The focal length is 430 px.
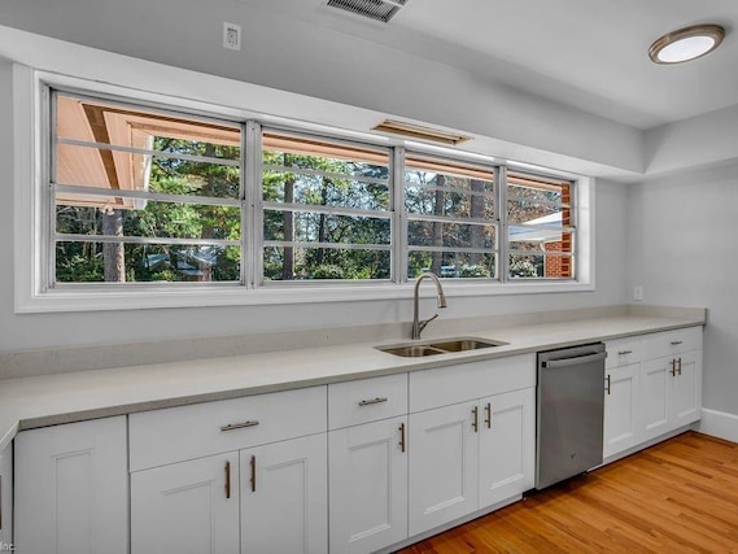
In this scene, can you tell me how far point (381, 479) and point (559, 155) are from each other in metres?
2.36

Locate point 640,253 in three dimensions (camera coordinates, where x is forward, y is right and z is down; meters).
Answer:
(3.71, 2.40, -0.21)

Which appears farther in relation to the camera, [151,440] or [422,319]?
[422,319]

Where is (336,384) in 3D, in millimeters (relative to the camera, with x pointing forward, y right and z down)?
(1695, -126, 425)

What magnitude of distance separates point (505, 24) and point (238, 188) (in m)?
1.53

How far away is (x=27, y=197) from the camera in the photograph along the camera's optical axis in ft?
5.66

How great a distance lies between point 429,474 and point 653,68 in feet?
8.25

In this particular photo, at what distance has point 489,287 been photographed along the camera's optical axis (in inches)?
116

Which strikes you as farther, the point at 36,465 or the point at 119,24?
the point at 119,24

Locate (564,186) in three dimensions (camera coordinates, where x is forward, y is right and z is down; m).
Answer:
(3.64, 1.69, -0.78)

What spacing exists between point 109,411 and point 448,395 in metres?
1.33

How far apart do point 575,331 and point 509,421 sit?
949 mm

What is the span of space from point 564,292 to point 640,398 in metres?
0.92

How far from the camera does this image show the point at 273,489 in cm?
158

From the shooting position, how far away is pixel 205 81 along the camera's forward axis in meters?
1.82

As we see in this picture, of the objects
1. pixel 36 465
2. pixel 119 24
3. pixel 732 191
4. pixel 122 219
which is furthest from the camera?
pixel 732 191

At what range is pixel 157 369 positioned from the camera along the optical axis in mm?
1803

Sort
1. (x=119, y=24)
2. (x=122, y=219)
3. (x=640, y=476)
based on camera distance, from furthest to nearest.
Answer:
(x=640, y=476) > (x=122, y=219) > (x=119, y=24)

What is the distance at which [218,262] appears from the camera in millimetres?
2218

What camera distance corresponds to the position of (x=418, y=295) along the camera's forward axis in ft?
8.42

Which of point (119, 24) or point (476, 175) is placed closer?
point (119, 24)

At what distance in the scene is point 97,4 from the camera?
158 centimetres

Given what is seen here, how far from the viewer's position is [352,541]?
1739mm
